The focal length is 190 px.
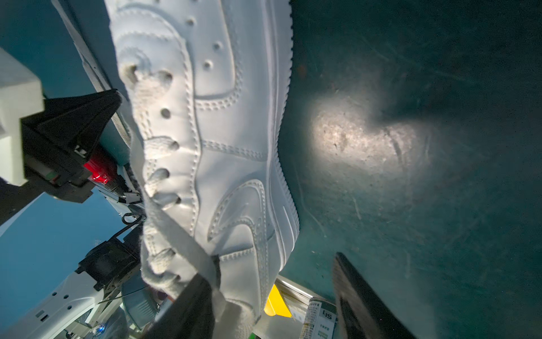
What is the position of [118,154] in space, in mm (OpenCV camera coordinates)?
(-283, 1, 348)

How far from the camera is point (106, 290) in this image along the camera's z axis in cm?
36.2

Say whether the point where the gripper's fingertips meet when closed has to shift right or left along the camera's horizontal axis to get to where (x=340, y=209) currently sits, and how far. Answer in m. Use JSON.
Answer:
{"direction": "right", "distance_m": 0.058}

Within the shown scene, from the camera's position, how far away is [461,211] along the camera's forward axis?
11.4 cm

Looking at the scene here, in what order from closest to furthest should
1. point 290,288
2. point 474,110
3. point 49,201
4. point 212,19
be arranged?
point 212,19, point 474,110, point 290,288, point 49,201

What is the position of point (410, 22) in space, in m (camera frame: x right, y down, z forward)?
(0.059, -0.053, 0.081)

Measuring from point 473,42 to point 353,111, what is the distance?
5.2 cm

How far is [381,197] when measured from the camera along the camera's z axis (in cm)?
13.5

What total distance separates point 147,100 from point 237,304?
0.123 meters

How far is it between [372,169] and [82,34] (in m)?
0.300

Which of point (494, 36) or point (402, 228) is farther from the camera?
point (402, 228)

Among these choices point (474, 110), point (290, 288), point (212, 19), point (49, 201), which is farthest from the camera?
point (49, 201)

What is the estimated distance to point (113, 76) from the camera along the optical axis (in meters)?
0.213

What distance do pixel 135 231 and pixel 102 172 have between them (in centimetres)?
16.3

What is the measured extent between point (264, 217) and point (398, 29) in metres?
0.117

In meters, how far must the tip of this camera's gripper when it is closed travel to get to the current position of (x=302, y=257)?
0.158

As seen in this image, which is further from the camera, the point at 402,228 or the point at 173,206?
the point at 402,228

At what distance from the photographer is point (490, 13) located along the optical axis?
0.070 m

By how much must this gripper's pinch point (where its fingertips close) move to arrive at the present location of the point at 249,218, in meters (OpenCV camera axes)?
(-0.012, -0.016, 0.015)

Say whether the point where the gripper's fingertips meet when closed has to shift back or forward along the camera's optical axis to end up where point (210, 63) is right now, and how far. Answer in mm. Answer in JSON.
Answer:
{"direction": "back", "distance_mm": 25}

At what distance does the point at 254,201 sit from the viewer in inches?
4.32

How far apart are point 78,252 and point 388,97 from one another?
920 mm

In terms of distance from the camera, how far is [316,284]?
10.07 inches

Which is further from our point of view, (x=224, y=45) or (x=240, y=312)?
(x=240, y=312)

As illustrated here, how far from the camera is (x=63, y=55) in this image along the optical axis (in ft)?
0.789

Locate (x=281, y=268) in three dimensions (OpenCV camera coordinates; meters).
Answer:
(0.008, 0.096, 0.172)

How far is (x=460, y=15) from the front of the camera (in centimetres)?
7.4
